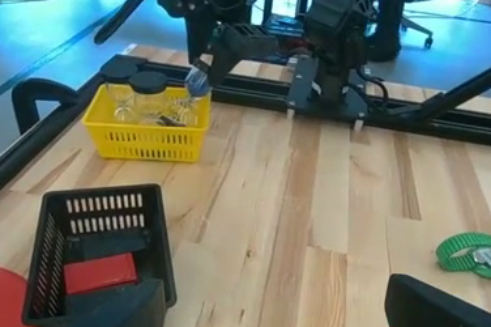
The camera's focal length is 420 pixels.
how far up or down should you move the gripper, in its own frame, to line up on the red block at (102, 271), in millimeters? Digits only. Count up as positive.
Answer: -121
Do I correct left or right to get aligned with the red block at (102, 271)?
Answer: left
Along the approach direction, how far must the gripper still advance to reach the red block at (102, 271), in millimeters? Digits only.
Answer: 251
